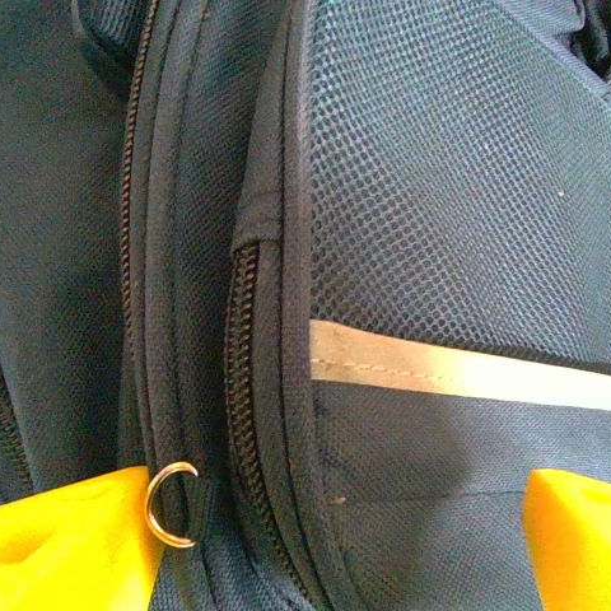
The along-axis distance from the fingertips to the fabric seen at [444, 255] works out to 0.025 m.
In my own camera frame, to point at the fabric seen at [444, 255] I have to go up.
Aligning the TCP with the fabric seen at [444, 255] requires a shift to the right.
